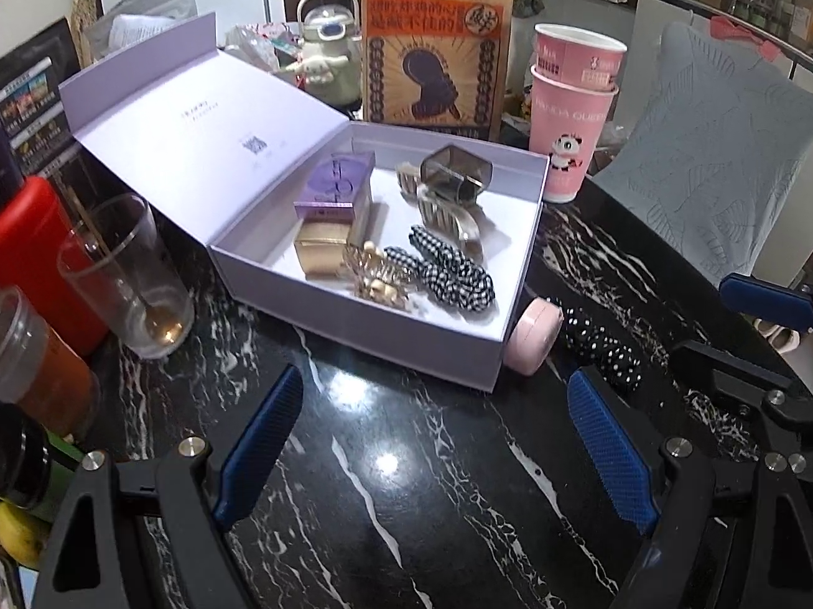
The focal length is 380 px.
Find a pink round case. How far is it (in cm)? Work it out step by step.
Location: (537, 334)
Edge pixels: (515, 371), (551, 303)
Span in the image = √((551 - 515)² + (371 - 303)²) = 77 px
Real span ≈ 4.8 cm
Distance = focal length × real span / span in the image = 380 × 4.8 / 77 = 23.7 cm
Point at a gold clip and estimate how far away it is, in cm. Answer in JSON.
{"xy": [375, 275], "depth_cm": 26.4}
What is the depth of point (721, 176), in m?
0.631
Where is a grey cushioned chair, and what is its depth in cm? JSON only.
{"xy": [739, 166], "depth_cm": 59.9}
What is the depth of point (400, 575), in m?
0.157
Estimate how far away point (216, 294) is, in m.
0.295
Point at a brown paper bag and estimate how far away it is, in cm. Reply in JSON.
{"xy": [434, 48], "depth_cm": 34.5}
